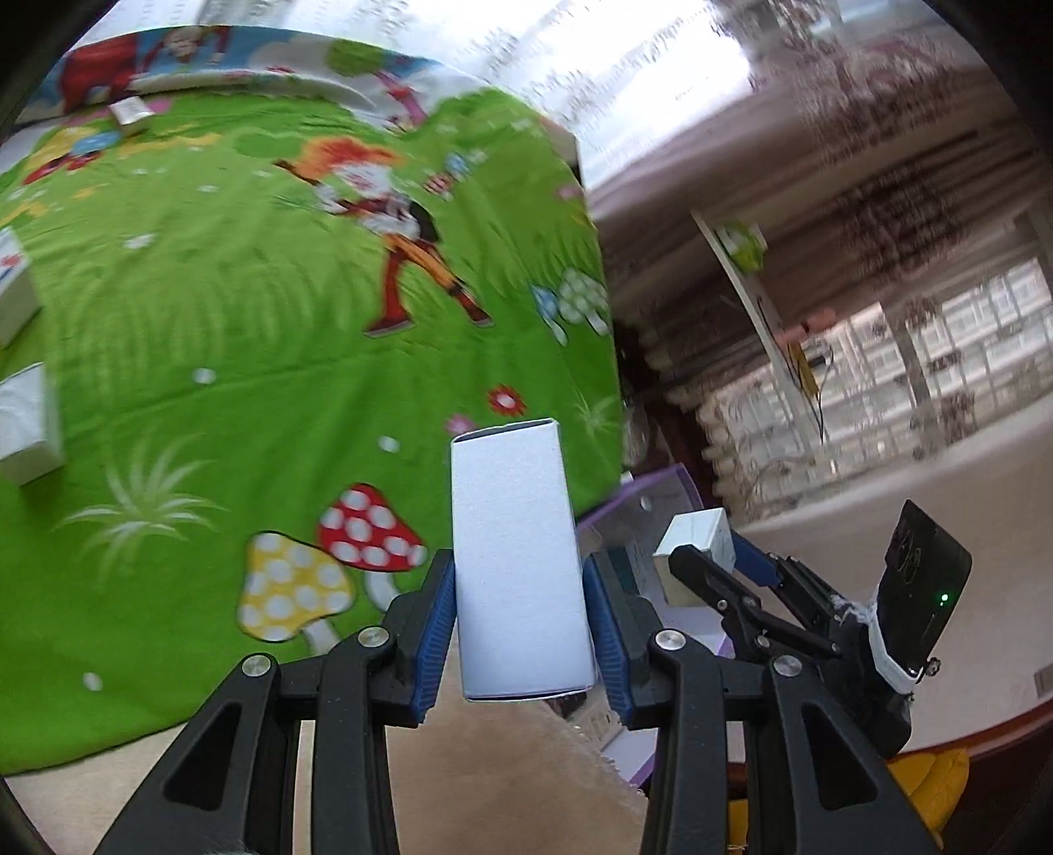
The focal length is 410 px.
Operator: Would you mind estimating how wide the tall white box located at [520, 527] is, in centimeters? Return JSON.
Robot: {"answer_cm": 3.4}
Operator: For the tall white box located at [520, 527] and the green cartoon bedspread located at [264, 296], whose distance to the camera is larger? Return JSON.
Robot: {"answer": "green cartoon bedspread"}
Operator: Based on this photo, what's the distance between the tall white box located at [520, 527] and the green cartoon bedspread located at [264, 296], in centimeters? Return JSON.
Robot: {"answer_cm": 22.4}
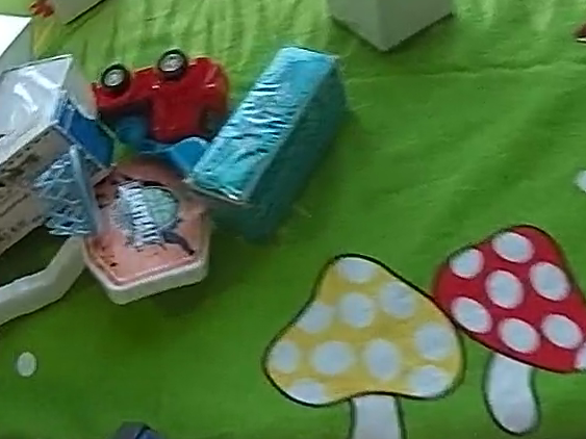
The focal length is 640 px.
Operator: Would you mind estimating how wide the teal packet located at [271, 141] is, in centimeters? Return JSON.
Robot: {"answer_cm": 3.8}
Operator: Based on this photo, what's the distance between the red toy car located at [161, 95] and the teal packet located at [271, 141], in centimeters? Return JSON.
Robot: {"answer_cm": 5.6}
